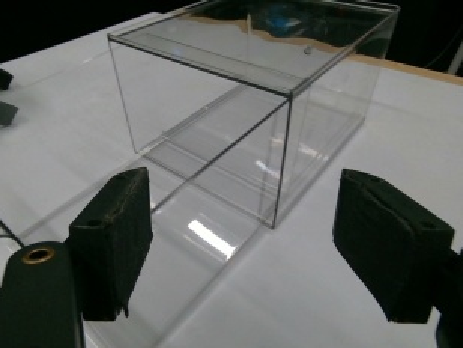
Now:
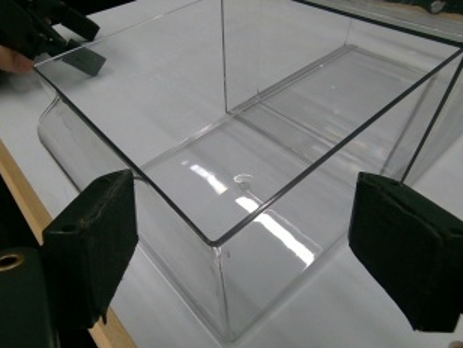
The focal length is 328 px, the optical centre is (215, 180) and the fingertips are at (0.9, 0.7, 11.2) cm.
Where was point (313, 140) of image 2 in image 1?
[215, 173]
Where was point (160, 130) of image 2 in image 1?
[72, 175]
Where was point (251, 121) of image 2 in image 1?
[159, 158]
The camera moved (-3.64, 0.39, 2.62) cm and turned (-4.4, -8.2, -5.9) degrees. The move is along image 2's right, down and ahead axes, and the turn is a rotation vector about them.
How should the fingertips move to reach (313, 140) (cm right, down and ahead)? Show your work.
Same point in image 1: (215, 173)
Lens distortion: small
Without the rotation = (215, 173) rotated by (4.4, 8.2, 5.9) degrees = (264, 150)
Disparity in x = 264 - 313 = -49 px
Pixels from centre = 264 - 215 = 49 px
Depth = (focal length * move right - pixels from centre * move ahead) / disparity = (328 * (-3.64) - 49 * 2.62) / (-49) = (-1193.92 - 128.38) / (-49) = -1322.3 / (-49) = 27.0 cm
Right of the camera = (x - centre x) * depth / focal length = (313 - 215) * 27.0 / 328 = 8.1 cm
Down from the camera = (y - centre y) * depth / focal length = (140 - 180) * 27.0 / 328 = -3.3 cm
From the fingertips = (right, down, depth) - fingertips = (8.1, -3.3, 27.0) - (0.9, 0.7, 11.2) = (7.2, -4.0, 15.8) cm
Between the fingers? no
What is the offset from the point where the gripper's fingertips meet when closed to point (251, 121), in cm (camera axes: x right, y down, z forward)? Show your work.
Same point in image 1: (159, 158)
Lens distortion: small
Without the rotation = (159, 158) rotated by (4.4, 8.2, 5.9) degrees = (210, 130)
Disparity in x = 210 - 251 = -41 px
Pixels from centre = 210 - 215 = -5 px
Depth = (focal length * move right - pixels from centre * move ahead) / disparity = (328 * (-3.64) - (-5) * 2.62) / (-41) = (-1193.92 - (-13.1)) / (-41) = -1180.82 / (-41) = 28.8 cm
Right of the camera = (x - centre x) * depth / focal length = (251 - 215) * 28.8 / 328 = 3.2 cm
Down from the camera = (y - centre y) * depth / focal length = (121 - 180) * 28.8 / 328 = -5.2 cm
From the fingertips = (right, down, depth) - fingertips = (3.2, -5.2, 28.8) - (0.9, 0.7, 11.2) = (2.3, -5.9, 17.6) cm
Between the fingers? no
